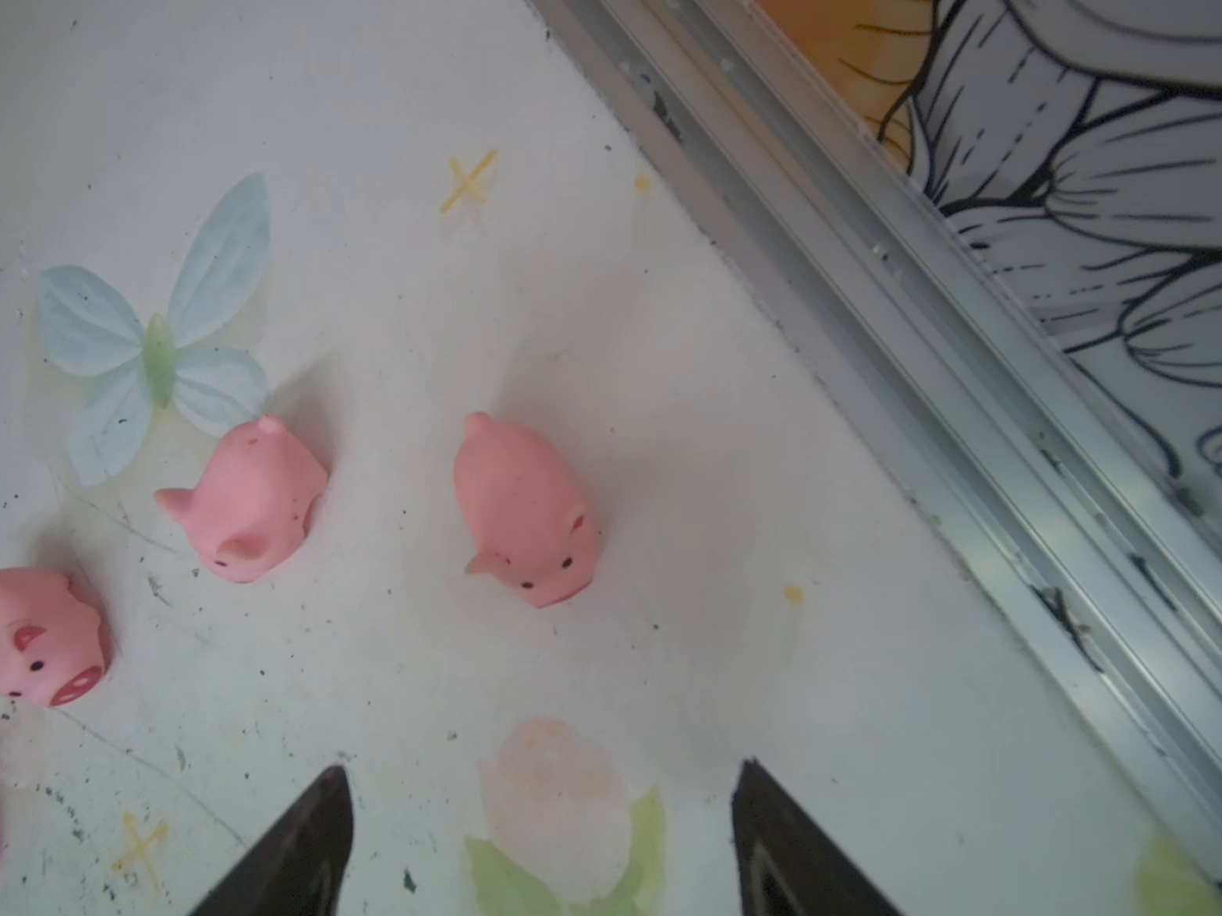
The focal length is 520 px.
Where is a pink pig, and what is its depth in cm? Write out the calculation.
Pixel: (522, 498)
Opposite edges: (464, 515), (587, 500)
Apparent size = √((587 - 464)² + (515 - 500)²) = 124 px
Real size ≈ 3.1 cm
Depth = focal length × real size / apparent size = 520 × 3.1 / 124 = 13.0 cm
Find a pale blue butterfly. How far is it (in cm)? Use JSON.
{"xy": [153, 368], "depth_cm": 18.6}
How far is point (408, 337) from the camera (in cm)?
16.5
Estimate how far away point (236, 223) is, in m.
0.183
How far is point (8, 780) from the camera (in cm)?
18.9
